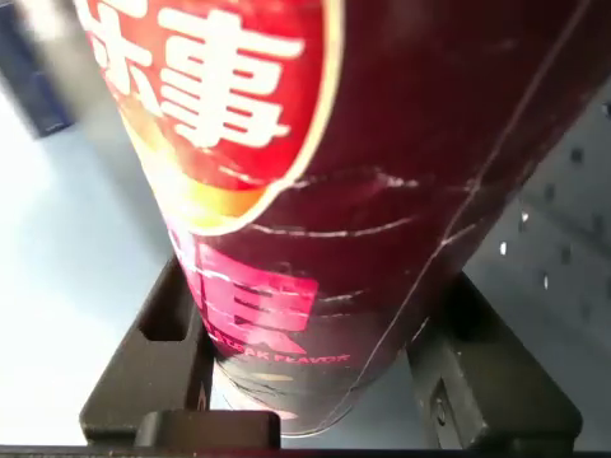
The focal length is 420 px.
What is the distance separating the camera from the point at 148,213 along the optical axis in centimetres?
30.1

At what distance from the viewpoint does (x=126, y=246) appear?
11.13 inches

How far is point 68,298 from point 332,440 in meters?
0.185

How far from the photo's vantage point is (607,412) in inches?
9.01

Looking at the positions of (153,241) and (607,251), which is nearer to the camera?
(607,251)

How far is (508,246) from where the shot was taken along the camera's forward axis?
21.8 cm

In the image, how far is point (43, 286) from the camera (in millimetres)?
263

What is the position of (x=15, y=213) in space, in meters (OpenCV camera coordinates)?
(-0.221, -0.012, 0.300)

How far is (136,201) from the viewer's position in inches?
12.12

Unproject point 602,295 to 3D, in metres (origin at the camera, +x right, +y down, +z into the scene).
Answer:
(0.131, 0.030, 0.192)

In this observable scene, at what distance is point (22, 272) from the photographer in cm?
26.9

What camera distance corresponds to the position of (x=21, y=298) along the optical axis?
0.845ft

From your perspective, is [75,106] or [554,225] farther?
[75,106]

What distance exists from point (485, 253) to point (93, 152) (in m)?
0.308

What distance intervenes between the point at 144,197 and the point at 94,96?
14.9 centimetres

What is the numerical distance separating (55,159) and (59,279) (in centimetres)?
12.4

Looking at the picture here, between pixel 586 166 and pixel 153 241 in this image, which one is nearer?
pixel 586 166

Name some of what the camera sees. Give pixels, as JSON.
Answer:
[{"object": "can", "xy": [292, 191]}]
